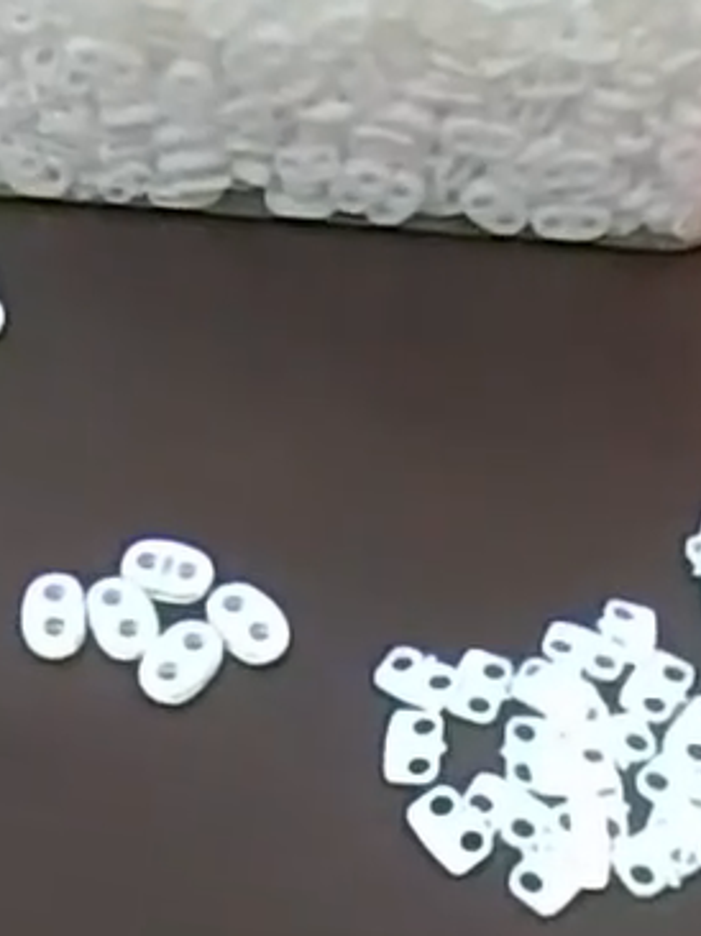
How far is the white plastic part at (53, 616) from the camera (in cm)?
38.4
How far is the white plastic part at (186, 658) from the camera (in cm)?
37.6
